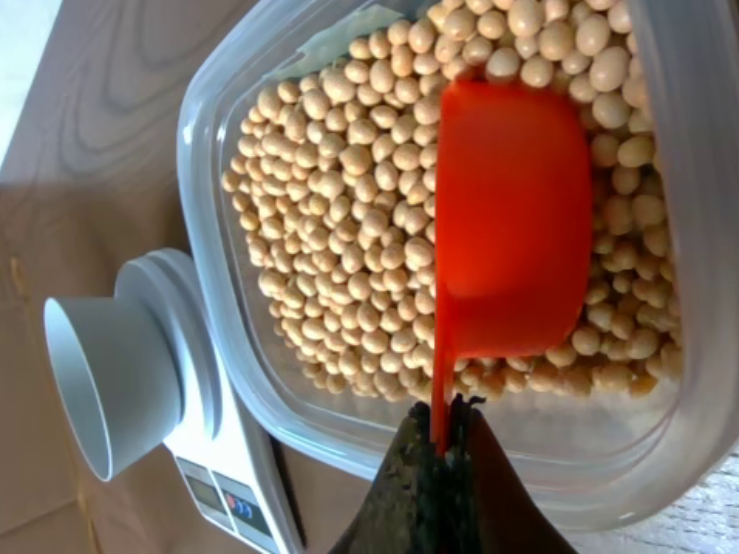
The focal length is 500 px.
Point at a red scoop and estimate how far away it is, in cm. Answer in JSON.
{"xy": [515, 188], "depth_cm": 9.8}
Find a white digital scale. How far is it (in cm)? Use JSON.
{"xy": [215, 438], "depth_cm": 34.0}
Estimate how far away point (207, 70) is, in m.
0.14
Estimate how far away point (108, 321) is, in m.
0.30
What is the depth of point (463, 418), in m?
0.09
